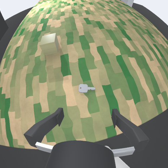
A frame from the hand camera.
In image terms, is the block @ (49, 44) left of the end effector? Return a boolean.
true

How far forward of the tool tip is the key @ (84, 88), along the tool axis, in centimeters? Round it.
9

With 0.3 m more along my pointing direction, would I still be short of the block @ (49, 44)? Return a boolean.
false

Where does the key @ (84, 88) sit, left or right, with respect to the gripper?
left

